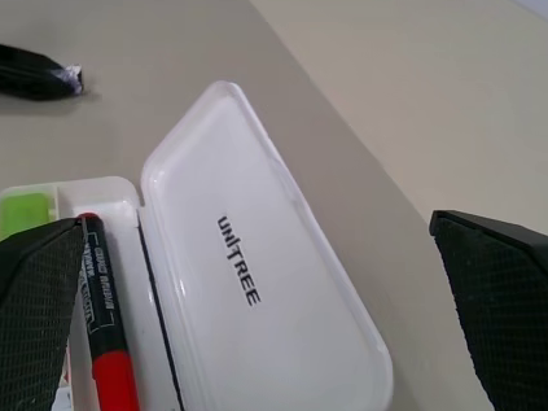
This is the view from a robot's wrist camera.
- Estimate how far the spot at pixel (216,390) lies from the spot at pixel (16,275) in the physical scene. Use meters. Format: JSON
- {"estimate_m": 0.168}
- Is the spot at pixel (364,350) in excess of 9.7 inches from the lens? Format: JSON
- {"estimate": false}
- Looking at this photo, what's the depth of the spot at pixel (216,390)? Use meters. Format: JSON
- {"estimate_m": 0.220}
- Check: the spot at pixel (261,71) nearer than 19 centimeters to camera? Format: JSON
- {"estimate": false}
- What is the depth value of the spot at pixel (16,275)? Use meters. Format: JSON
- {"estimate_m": 0.068}
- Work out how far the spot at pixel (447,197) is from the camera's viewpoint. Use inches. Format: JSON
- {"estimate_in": 14.8}
